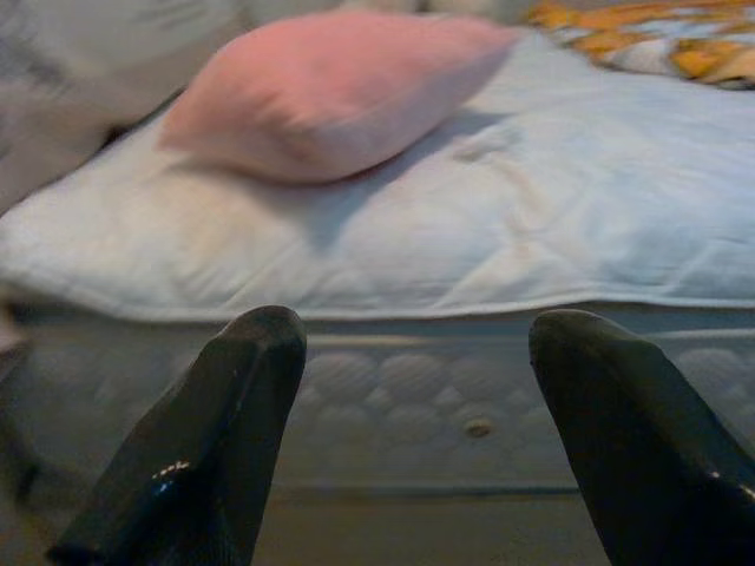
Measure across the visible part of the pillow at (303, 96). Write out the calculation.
True size ≈ 33.2 cm
Opposite edges: (182, 96), (471, 96)
Apparent size = 471 - 182 = 289 px
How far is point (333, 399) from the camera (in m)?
0.483
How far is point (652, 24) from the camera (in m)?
1.162
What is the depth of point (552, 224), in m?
0.460
